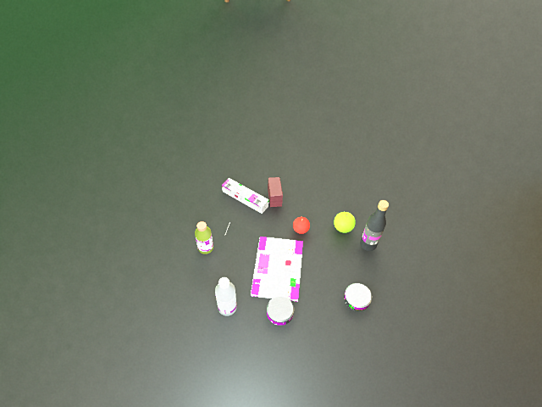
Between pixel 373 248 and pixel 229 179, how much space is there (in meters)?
0.595

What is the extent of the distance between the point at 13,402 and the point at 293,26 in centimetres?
216.5

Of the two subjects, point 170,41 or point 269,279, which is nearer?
point 269,279

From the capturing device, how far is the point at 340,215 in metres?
1.463

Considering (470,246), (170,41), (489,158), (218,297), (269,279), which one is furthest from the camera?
(170,41)

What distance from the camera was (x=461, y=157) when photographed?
1.752m

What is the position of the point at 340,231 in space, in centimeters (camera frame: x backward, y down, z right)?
(-146.9, 9.8, 24.9)

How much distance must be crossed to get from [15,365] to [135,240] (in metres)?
0.501

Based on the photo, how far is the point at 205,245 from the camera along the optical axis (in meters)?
1.387

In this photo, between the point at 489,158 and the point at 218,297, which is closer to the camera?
the point at 218,297

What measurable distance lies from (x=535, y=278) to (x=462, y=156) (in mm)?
582

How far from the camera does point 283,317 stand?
1257 millimetres

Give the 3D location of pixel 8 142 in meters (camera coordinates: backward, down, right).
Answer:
(-1.741, -0.255, -1.109)

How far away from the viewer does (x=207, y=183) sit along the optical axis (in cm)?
162.8

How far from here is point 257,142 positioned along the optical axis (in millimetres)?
1777

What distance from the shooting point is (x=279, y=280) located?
136.0 cm

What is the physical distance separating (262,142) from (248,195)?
33.7cm

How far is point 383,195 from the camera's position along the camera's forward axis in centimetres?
161.2

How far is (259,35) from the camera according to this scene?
7.583 feet

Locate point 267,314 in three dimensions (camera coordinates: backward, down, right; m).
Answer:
(-1.283, 0.344, -0.012)

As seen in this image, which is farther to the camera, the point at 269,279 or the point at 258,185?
the point at 258,185

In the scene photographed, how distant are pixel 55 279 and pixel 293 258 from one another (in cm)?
79.0

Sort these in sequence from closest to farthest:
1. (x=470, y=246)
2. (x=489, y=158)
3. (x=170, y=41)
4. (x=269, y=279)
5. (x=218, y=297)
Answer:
(x=218, y=297) → (x=269, y=279) → (x=470, y=246) → (x=489, y=158) → (x=170, y=41)
